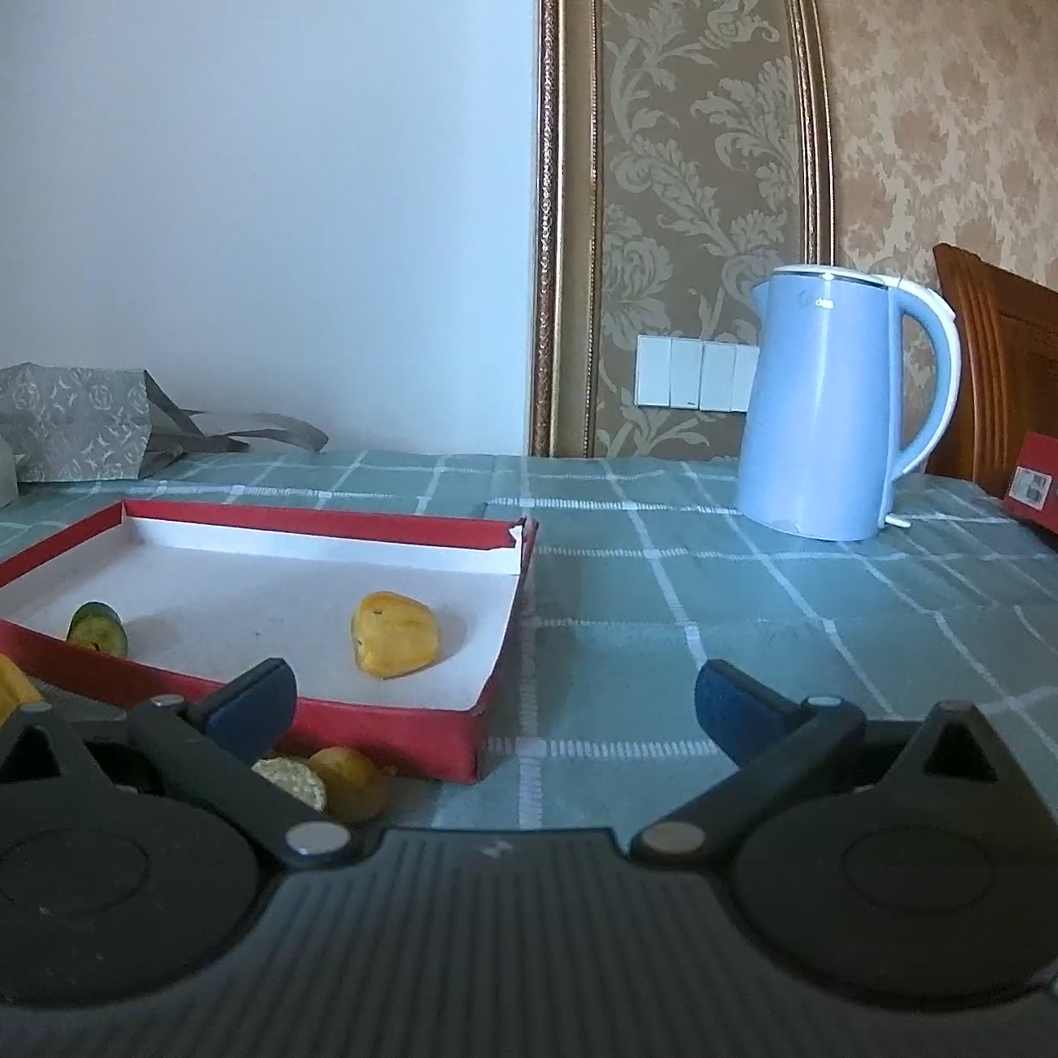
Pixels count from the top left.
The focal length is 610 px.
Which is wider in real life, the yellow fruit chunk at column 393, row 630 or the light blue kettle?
light blue kettle
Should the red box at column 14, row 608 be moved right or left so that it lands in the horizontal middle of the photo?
right
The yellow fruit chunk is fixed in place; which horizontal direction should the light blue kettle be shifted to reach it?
left
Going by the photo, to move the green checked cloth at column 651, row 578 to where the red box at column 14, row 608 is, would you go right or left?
left
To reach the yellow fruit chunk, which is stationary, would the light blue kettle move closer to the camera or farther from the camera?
closer
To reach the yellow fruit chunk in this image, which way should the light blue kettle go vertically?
down
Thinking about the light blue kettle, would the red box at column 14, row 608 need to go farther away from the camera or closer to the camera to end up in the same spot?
farther
